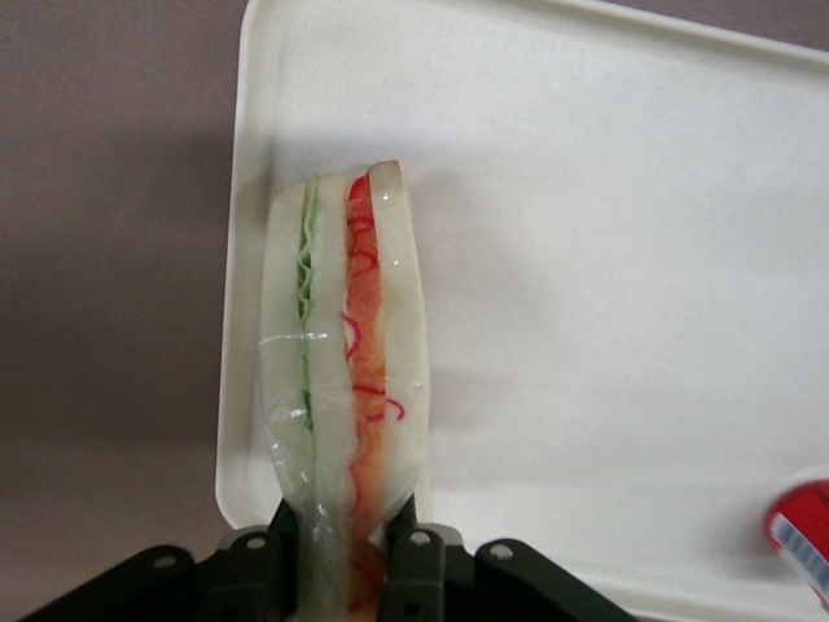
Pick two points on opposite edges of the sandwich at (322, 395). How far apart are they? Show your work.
Real span ≈ 4.7 cm
Endpoints: (262, 400), (428, 387)
Span in the image = sqrt((428 - 262)^2 + (400 - 387)^2) = 167 px
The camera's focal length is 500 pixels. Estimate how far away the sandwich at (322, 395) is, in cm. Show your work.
Depth = focal length * real span / span in the image = 500 * 4.7 / 167 = 14.1 cm
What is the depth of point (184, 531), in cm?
27.5
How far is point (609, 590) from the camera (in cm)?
27.4
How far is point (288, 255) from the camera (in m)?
0.152
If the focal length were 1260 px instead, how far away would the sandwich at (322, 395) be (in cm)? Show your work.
Depth = focal length * real span / span in the image = 1260 * 4.7 / 167 = 35.5 cm
